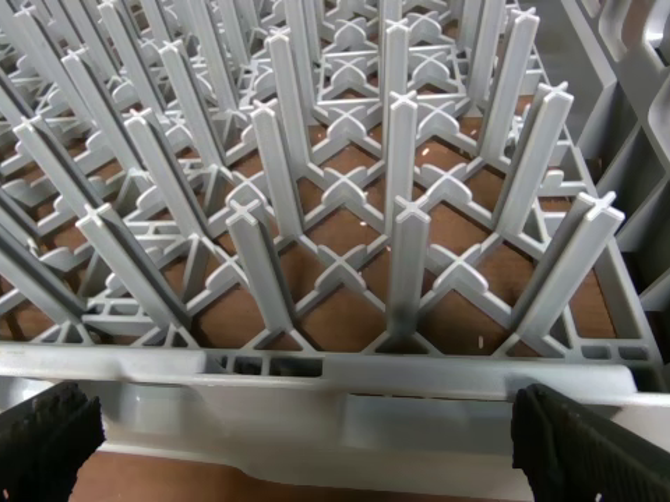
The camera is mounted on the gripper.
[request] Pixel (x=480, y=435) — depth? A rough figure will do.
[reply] Pixel (x=480, y=435) has a depth from the camera of 12 cm.
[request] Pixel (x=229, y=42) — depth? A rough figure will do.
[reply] Pixel (x=229, y=42) has a depth from the camera of 32 cm.
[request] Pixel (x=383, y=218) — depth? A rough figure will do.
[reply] Pixel (x=383, y=218) has a depth from the camera of 24 cm.
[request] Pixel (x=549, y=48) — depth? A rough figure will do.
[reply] Pixel (x=549, y=48) has a depth from the camera of 29 cm.
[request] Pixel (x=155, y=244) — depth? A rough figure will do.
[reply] Pixel (x=155, y=244) has a depth from the camera of 24 cm.
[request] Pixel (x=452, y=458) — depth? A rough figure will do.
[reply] Pixel (x=452, y=458) has a depth from the camera of 12 cm.
